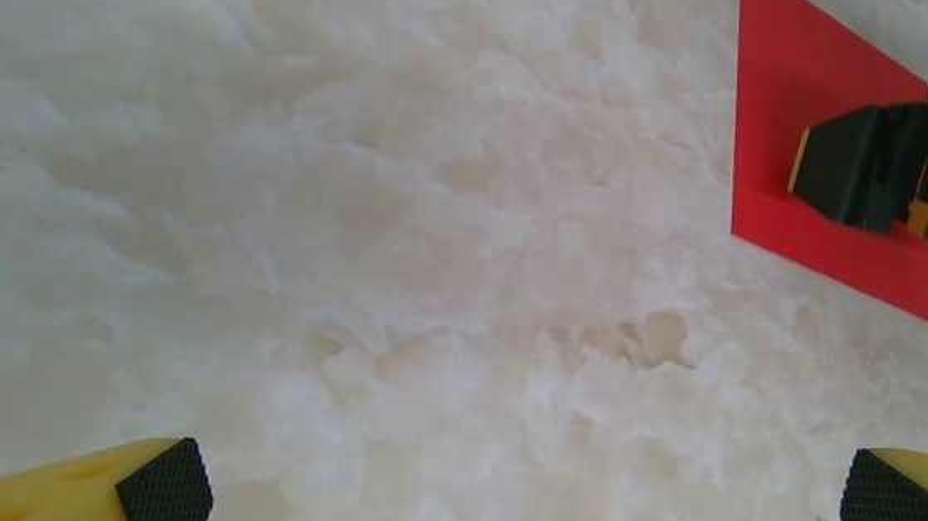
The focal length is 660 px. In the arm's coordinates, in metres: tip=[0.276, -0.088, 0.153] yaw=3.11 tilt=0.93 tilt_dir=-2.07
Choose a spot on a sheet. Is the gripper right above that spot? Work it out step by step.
Sheet: at (812, 65)
Where the gripper would land: (296, 470)
Offset right in the image ≈ 0.293 m
Offset up in the image ≈ 0.248 m
Image right, in the arm's axes = (cos(yaw), sin(yaw)) = (cos(3.11), sin(3.11)) = (-1.000, 0.032)
Image up, in the arm's axes = (-sin(yaw), cos(yaw)) = (-0.032, -1.000)
Move = offset right * image right + offset up * image up = 0.293 * (-1.000, 0.032) + 0.248 * (-0.032, -1.000) = (-0.301, -0.239) m
Target = tip + move = (0.276, -0.088) + (-0.301, -0.239) = (-0.025, -0.327) m
Length of the move = sqrt((-0.301)^2 + (-0.239)^2) = 0.384 m
Lined up (within 0.02 m)? 0.384 >= 0.02, so no
